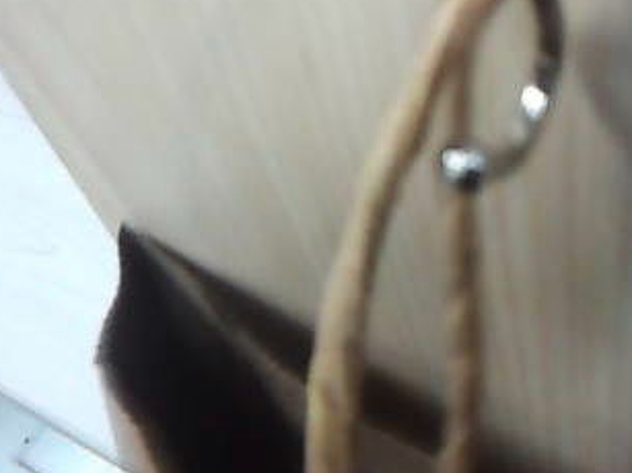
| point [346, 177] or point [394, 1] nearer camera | Point [394, 1]. |
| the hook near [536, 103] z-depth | 7.4 cm. |
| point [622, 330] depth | 9.4 cm. |
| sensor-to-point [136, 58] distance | 10.9 cm. |
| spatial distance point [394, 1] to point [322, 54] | 1.3 cm. |
